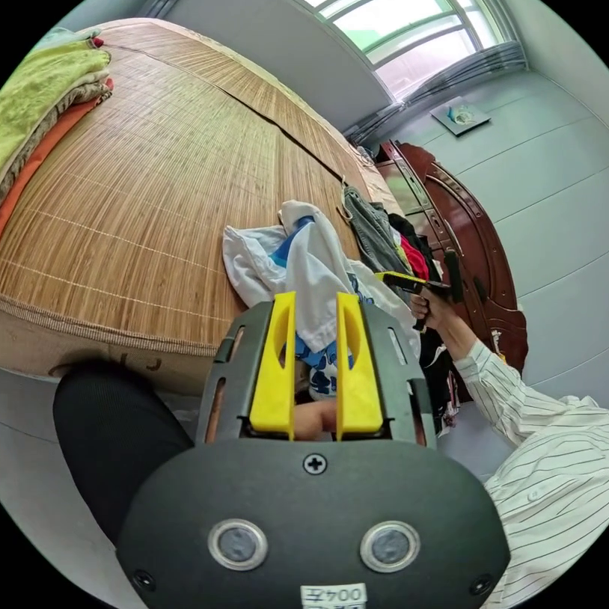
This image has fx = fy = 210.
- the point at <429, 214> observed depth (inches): 54.6
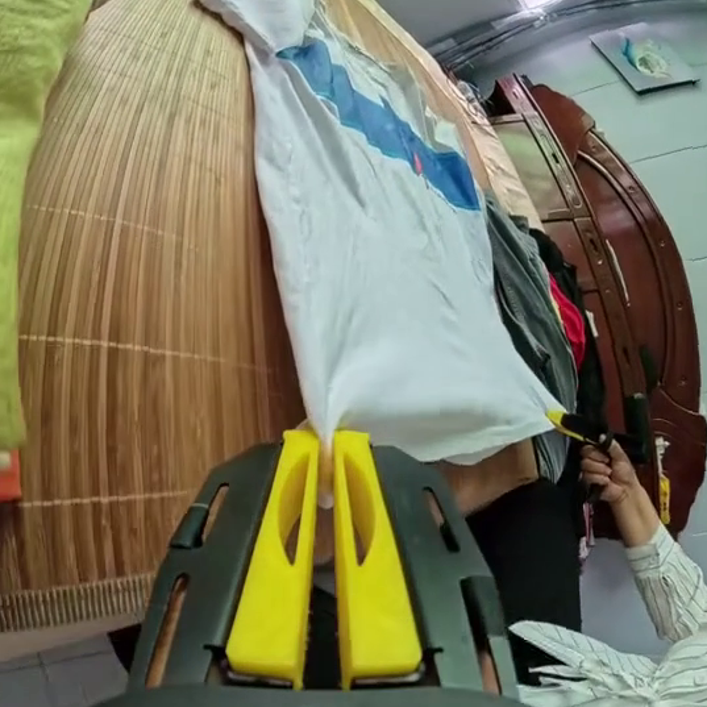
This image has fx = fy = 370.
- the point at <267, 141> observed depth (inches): 11.5
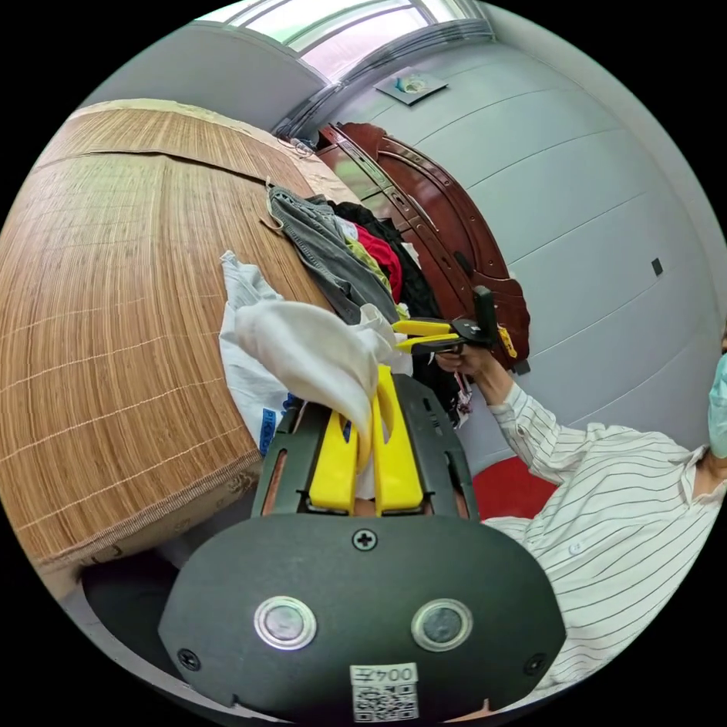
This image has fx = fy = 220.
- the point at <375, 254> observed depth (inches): 29.4
